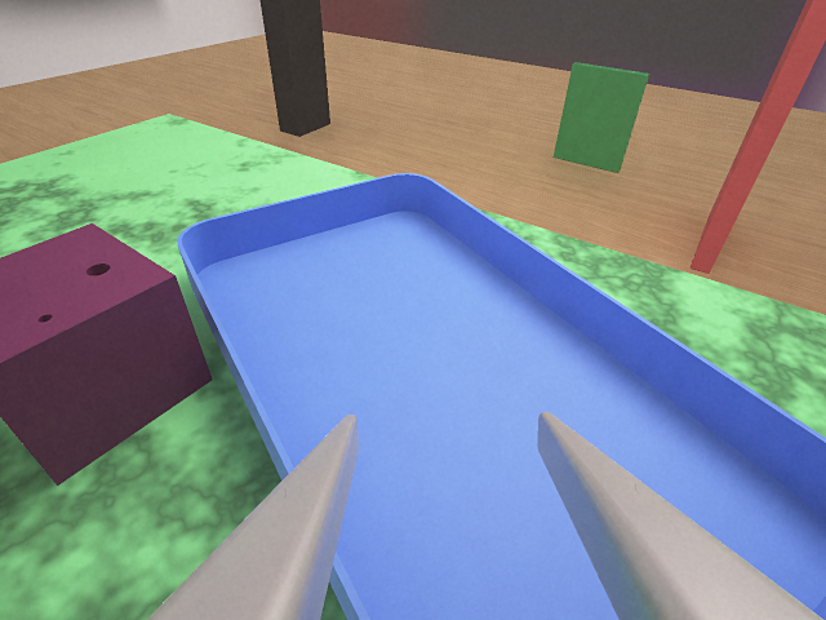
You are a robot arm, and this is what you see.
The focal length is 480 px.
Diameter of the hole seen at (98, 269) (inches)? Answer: about 0.4 inches
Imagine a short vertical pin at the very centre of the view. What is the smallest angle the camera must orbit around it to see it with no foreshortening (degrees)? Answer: about 39°
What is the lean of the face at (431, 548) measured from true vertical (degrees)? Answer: about 90°
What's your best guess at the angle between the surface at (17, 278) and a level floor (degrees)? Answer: about 0°
